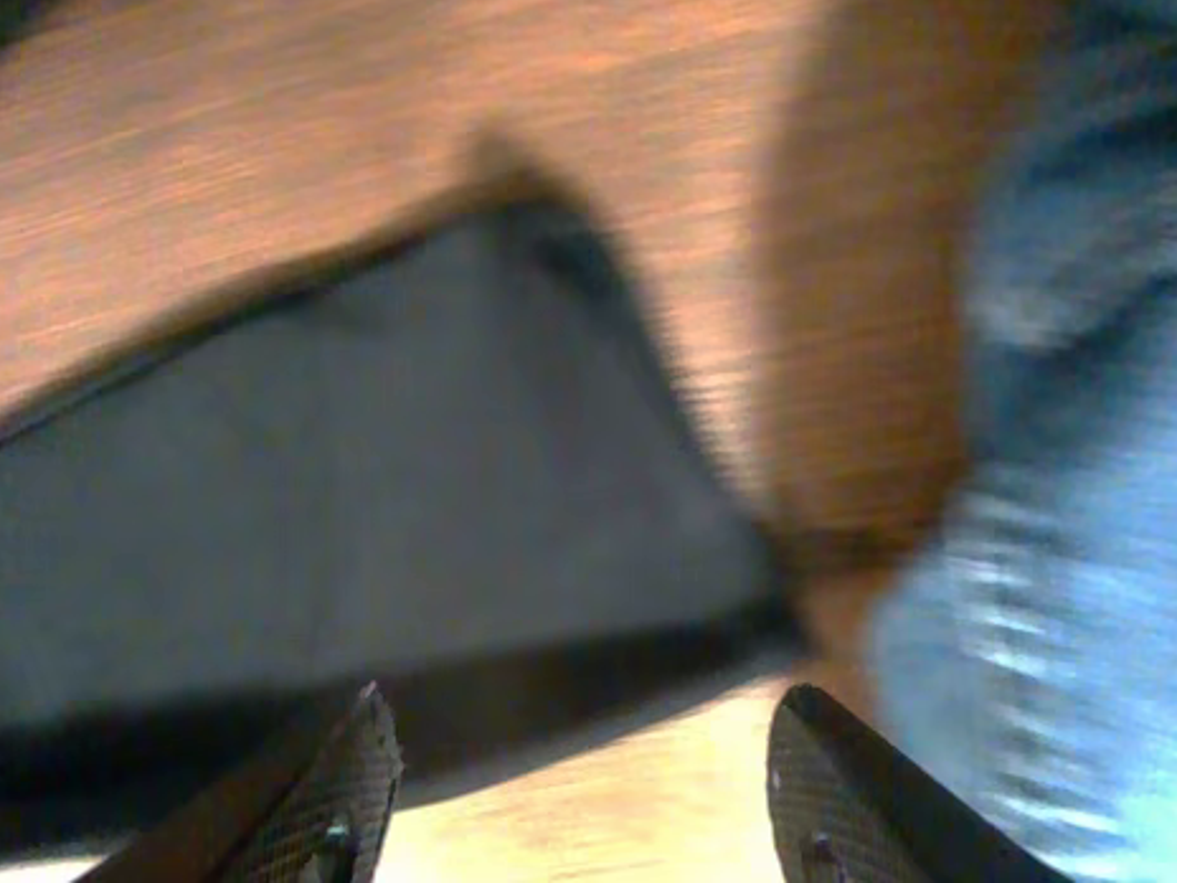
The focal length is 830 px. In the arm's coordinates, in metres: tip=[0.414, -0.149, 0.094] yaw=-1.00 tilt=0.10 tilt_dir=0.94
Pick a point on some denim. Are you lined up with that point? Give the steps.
Denim: pixel (1132, 638)
Spot straight below the gripper: (599, 433)
Gap right in the picture ≈ 0.081 m
Gap up in the picture ≈ -0.005 m
Picture right, in the arm's axes = (cos(yaw), sin(yaw)) = (cos(-1.00), sin(-1.00)) = (0.540, -0.841)
Picture up, in the arm's axes = (-sin(yaw), cos(yaw)) = (0.841, 0.540)
Move = gap right * picture right + gap up * picture up = 0.081 * (0.540, -0.841) + (-0.005) * (0.841, 0.540) = (0.040, -0.071) m
New position = tip + move = (0.414, -0.149) + (0.040, -0.071) = (0.454, -0.220) m
Distance to move = sqrt(0.040^2 + (-0.071)^2) = 0.081 m
Lined up (within 0.02 m)? 0.081 >= 0.02, so no
